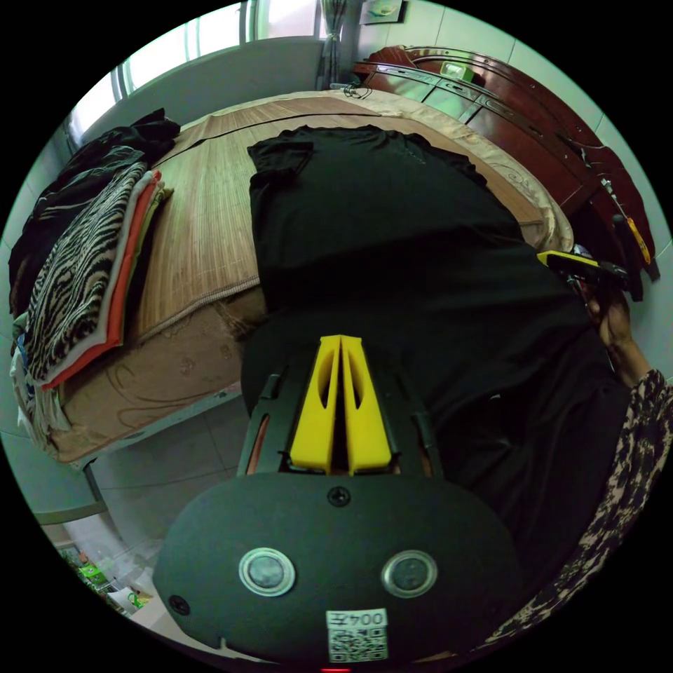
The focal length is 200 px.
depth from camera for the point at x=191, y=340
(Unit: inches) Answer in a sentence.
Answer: The camera is separated from the point at x=191, y=340 by 8.7 inches.
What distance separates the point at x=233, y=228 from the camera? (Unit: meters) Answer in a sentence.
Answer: The camera sees the point at x=233, y=228 at a depth of 0.252 meters.
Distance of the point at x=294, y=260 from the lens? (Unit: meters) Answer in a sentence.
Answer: The point at x=294, y=260 lies at roughly 0.234 meters from the camera.
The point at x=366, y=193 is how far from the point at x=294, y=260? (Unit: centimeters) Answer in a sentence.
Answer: The 3D distance between the point at x=294, y=260 and the point at x=366, y=193 comes to 19.6 centimeters.
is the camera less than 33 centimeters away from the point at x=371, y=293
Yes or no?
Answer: yes
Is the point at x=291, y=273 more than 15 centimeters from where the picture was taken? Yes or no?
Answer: yes
